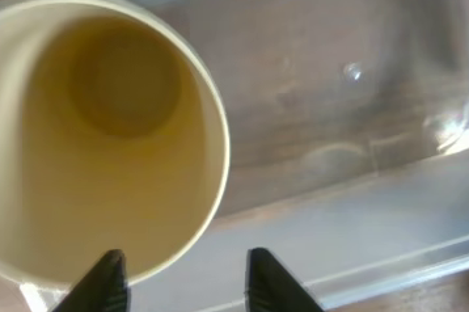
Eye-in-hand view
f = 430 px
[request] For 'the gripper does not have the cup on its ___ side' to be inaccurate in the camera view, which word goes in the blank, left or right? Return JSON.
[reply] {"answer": "left"}
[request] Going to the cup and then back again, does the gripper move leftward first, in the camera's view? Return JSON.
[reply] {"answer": "yes"}
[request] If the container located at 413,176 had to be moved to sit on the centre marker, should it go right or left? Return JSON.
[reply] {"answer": "left"}
